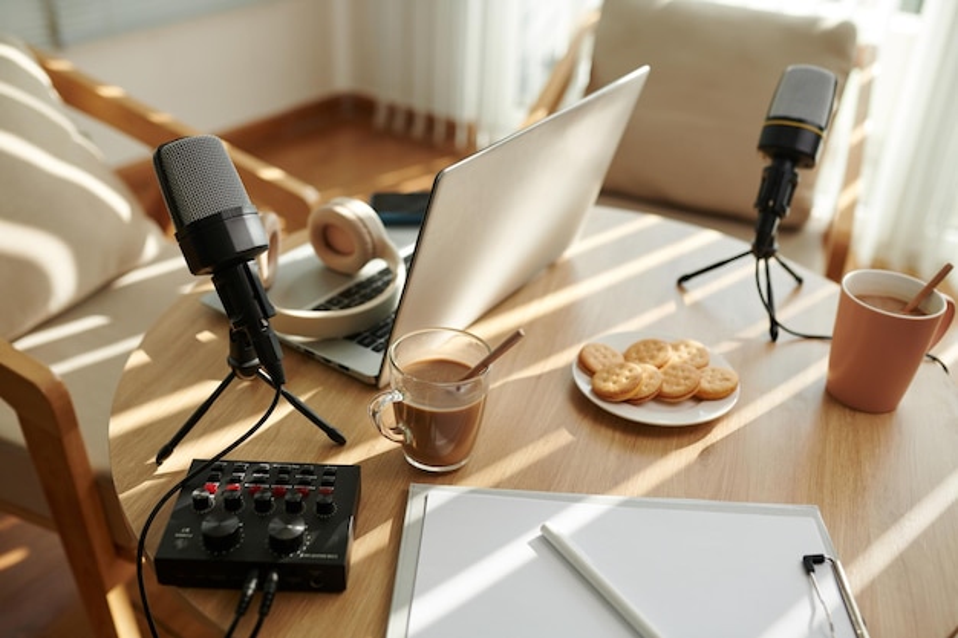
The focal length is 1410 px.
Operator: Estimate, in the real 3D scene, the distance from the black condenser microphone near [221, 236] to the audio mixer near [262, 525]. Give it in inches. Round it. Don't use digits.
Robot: eight inches
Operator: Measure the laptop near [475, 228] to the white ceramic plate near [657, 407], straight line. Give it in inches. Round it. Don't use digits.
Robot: eight inches
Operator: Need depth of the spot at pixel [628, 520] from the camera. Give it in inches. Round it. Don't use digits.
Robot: forty-two inches
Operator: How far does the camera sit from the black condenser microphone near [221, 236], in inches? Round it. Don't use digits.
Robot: forty inches
